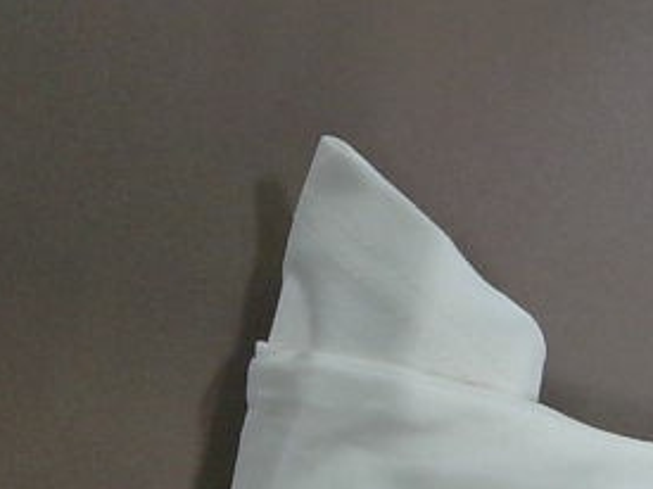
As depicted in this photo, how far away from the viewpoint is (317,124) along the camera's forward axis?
0.801ft

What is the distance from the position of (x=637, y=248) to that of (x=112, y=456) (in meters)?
0.123

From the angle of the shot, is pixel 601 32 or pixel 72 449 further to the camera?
pixel 601 32

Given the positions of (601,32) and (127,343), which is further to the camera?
(601,32)

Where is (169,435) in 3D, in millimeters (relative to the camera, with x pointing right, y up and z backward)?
(-31, -39, -232)

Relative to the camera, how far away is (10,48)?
238 mm

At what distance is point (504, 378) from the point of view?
9.19 inches

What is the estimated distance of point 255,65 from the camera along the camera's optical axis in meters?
0.244

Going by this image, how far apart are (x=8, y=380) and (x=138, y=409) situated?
0.084 feet

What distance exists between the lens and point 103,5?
242 mm

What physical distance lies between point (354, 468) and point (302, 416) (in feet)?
0.050

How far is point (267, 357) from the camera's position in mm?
234

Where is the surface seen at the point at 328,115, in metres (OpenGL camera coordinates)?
(0.001, 0.029, -0.245)

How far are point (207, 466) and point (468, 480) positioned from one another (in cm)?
5.3

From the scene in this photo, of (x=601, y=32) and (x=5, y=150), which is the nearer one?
(x=5, y=150)

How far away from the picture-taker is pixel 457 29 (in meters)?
0.251

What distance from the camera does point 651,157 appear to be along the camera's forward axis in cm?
25.4

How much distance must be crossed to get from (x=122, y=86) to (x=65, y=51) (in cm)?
1.4

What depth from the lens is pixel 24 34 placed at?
0.239 meters

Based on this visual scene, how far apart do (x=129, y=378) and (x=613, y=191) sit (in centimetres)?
11.4

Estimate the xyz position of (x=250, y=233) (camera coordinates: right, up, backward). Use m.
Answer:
(-0.016, 0.002, -0.239)
